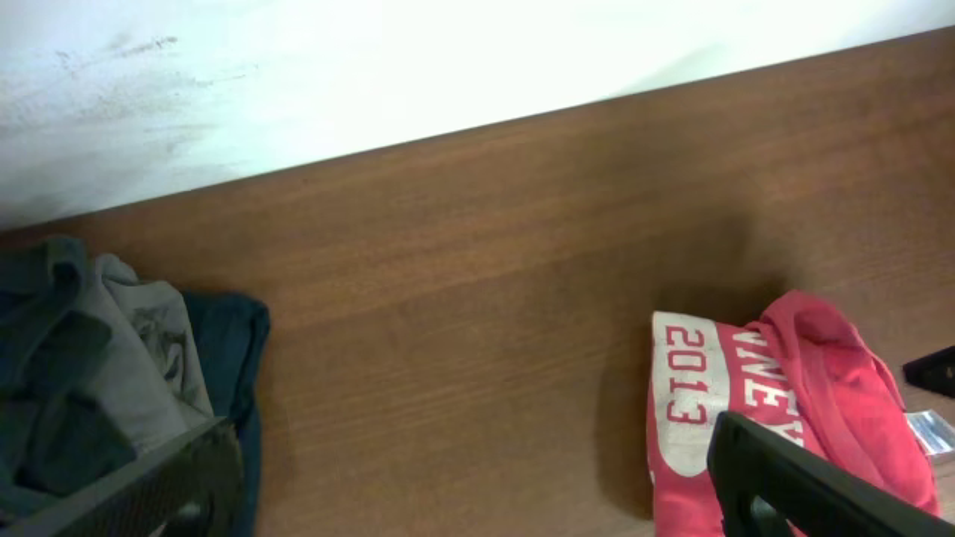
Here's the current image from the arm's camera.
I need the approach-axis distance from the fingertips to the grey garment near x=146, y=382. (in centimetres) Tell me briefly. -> Approx. 17.6 centimeters.
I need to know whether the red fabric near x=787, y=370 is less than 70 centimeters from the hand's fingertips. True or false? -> true
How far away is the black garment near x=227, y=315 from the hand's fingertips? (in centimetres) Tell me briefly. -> Approximately 34.1 centimeters.
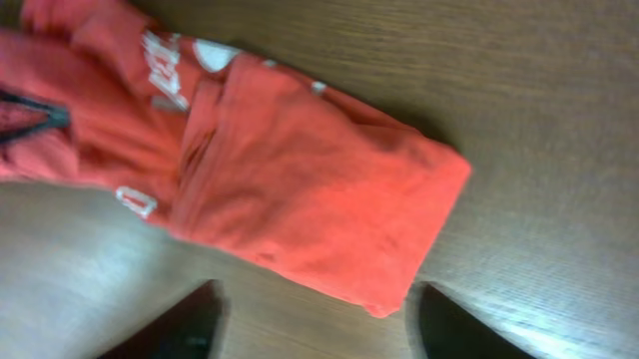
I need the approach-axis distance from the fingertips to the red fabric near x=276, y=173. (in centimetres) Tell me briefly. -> Approx. 15.2 centimeters.
